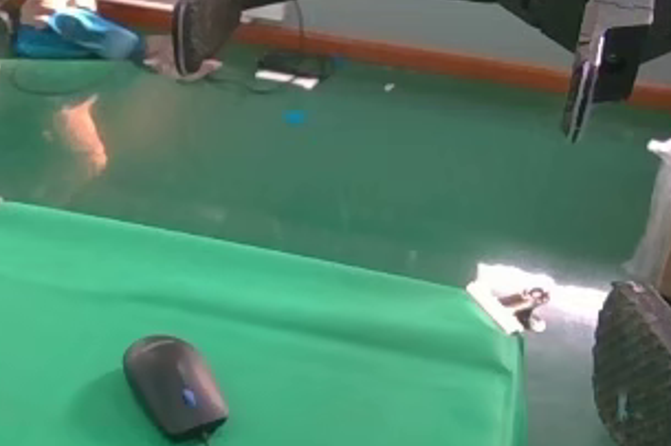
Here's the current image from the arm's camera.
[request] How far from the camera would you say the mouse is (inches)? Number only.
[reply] 29
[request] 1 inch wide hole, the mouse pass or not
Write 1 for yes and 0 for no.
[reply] 0
